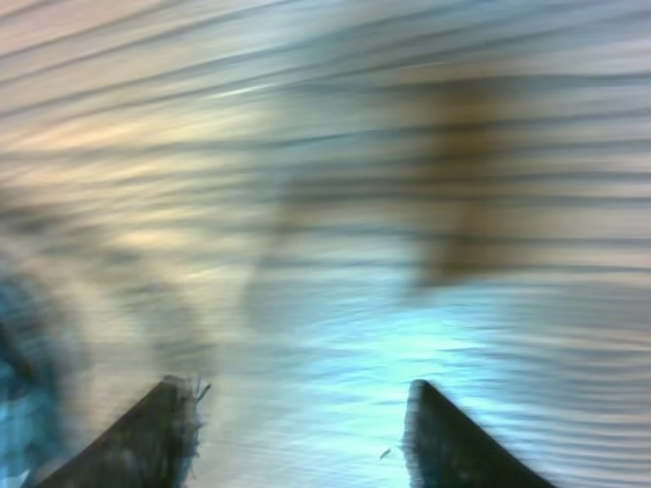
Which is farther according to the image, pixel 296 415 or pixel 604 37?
pixel 296 415

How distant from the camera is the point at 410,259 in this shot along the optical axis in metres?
0.114

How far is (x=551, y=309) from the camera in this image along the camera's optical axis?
11.1 cm

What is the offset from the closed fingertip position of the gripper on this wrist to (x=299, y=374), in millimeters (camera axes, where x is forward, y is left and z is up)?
(38, 4, -5)

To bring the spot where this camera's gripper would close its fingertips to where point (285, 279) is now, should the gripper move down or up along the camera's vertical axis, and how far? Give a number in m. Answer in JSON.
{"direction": "up", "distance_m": 0.024}

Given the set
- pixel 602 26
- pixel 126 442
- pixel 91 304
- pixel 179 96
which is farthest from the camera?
pixel 91 304

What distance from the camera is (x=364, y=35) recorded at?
97 millimetres

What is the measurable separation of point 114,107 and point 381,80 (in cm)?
7.0

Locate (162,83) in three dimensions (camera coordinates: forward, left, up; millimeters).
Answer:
(109, 41, 41)

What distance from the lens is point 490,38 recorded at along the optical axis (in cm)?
9.3

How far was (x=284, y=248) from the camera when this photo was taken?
0.391 ft

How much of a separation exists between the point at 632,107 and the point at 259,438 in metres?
0.137

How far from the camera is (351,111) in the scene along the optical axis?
0.103 metres

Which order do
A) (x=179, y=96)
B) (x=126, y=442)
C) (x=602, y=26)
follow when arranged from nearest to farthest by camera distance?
(x=126, y=442), (x=602, y=26), (x=179, y=96)

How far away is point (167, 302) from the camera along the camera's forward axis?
0.435 feet

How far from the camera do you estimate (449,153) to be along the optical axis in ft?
0.337

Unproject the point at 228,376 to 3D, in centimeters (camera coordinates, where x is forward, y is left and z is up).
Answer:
(13.8, 3.1, -4.2)

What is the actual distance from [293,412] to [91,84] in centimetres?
11.1

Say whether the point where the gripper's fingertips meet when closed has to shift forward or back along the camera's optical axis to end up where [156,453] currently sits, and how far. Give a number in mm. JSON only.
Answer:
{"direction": "back", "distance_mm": 21}

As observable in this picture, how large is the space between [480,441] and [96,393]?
0.448ft

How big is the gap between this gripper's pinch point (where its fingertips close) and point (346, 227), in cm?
4.4

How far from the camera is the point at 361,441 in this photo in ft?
0.451

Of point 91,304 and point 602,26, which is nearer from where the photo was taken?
point 602,26

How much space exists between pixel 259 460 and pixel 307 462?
0.017 metres

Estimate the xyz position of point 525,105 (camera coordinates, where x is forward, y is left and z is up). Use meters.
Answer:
(0.096, -0.043, 0.030)

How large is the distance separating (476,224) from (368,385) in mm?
57

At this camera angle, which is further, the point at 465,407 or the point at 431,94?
the point at 465,407
